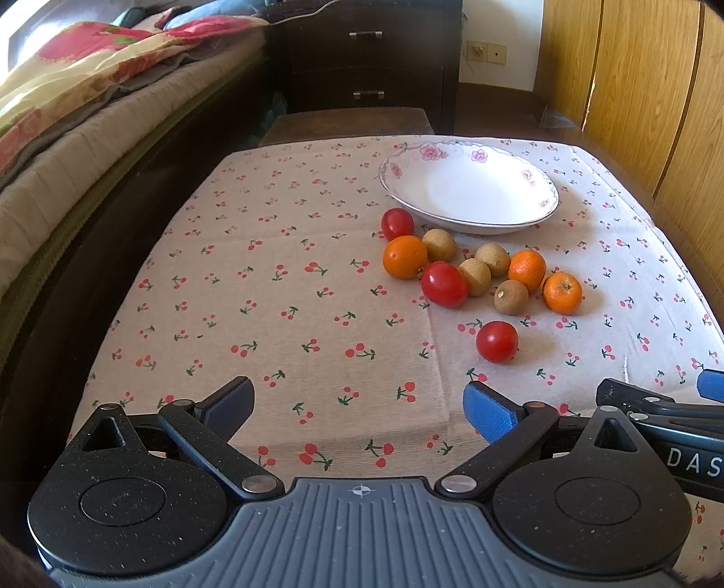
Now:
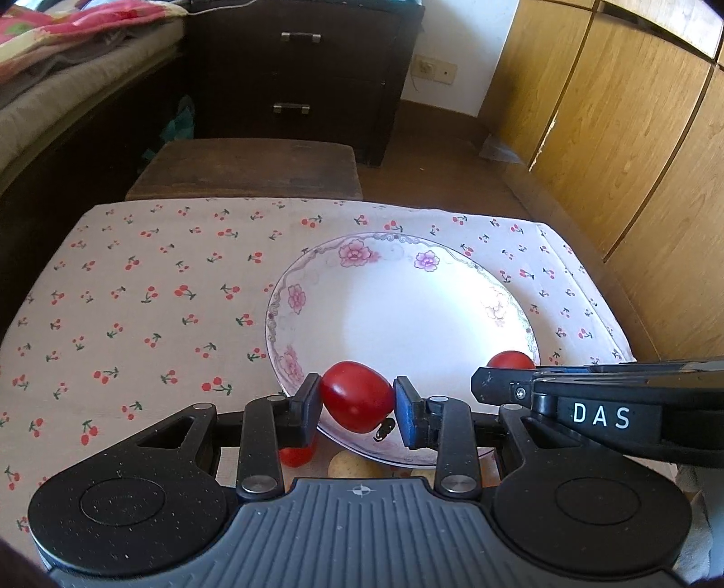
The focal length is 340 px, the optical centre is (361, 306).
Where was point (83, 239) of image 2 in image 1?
[231, 167]
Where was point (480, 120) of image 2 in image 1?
[536, 94]
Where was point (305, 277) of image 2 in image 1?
[400, 161]
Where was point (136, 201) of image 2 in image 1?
[268, 146]
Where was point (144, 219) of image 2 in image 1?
[278, 154]
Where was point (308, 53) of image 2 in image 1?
[374, 48]
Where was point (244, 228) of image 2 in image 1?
[353, 152]
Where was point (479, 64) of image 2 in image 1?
[524, 43]
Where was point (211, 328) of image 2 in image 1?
[341, 194]
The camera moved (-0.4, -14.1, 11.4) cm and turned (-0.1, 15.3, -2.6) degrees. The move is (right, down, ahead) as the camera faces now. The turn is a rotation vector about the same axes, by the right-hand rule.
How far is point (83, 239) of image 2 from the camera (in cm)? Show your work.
Match in image 1: (231, 167)
Lens distortion: too large to triangulate
Depth ≈ 24.8 cm
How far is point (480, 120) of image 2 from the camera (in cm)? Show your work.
Match in image 1: (536, 94)
Lens distortion: too large to triangulate
Depth ≈ 116.3 cm
